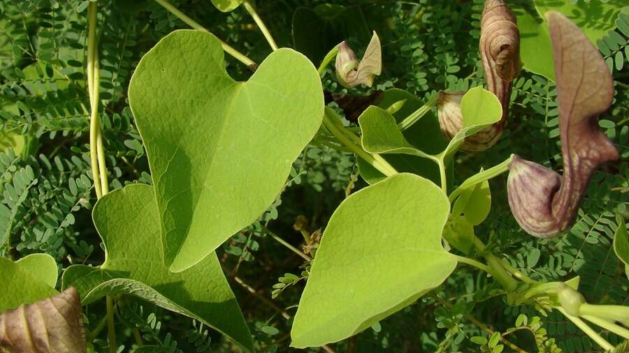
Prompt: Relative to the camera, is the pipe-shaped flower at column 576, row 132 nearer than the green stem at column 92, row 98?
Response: yes

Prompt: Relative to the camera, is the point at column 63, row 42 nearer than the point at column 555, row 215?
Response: no

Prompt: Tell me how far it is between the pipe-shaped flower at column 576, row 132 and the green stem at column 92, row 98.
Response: approximately 172 mm

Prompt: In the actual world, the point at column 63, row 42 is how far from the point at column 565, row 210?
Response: approximately 210 mm

